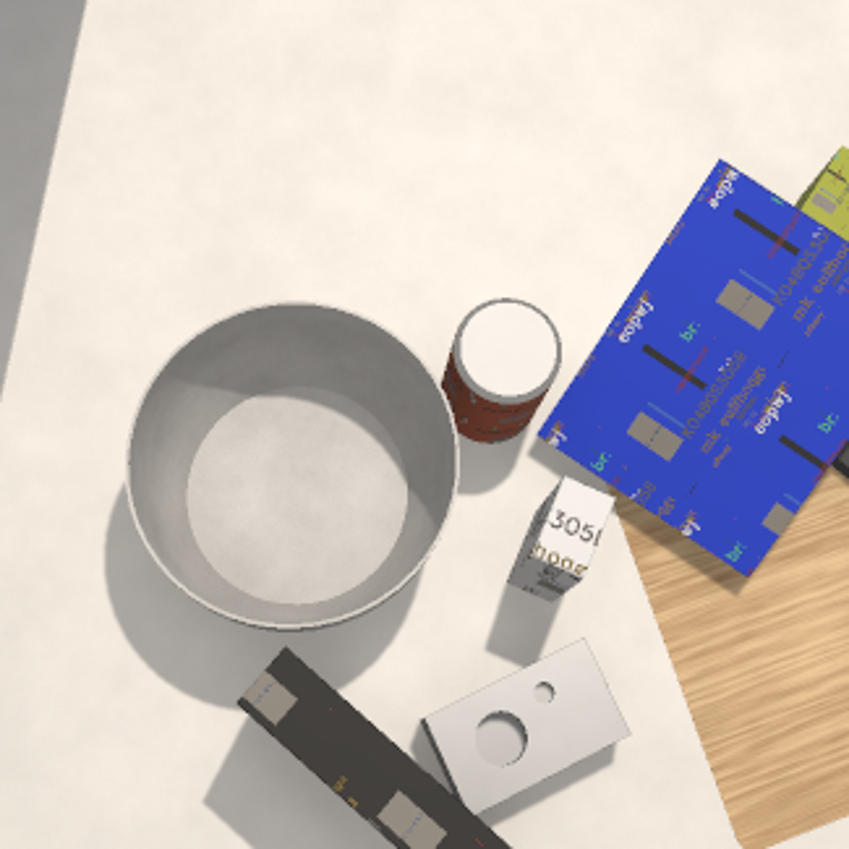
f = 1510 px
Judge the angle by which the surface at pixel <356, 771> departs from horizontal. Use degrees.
0°
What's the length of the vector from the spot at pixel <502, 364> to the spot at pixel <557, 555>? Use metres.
0.118 m
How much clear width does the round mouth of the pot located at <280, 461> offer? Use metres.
0.188 m
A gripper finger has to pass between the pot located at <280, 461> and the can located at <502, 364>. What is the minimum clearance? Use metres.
0.013 m
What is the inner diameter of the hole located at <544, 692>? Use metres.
0.013 m
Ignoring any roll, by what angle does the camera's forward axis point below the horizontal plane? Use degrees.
77°
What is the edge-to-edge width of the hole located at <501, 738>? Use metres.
0.032 m
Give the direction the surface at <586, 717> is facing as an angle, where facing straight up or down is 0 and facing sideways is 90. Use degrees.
0°
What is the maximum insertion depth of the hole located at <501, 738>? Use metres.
0.014 m
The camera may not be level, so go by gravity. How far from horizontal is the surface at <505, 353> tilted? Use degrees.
0°
